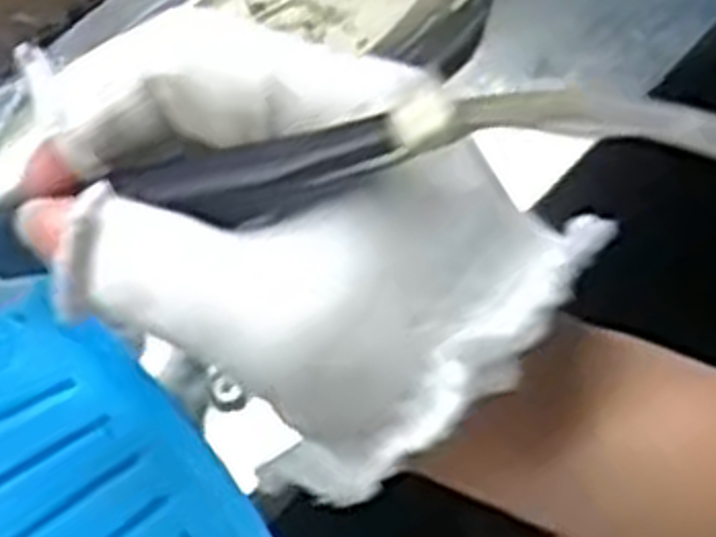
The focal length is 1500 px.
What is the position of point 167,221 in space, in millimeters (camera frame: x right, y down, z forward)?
(-37, -9, 292)

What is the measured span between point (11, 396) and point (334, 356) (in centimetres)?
12.1

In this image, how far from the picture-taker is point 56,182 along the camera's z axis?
300mm

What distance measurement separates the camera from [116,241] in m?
0.29

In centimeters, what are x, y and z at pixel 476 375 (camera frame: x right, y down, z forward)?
(2.2, 2.0, 28.6)

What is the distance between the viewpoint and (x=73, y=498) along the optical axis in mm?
366

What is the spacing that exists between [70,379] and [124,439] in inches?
0.81

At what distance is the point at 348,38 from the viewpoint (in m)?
0.65

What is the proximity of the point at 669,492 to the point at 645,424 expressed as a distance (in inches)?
0.57

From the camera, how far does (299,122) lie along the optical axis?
0.29 meters

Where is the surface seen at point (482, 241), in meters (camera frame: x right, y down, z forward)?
(0.024, -0.005, 0.297)

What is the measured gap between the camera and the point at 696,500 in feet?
1.03

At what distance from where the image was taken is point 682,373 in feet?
1.06

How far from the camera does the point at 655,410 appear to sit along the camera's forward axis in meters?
0.31

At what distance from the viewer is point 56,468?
368 mm
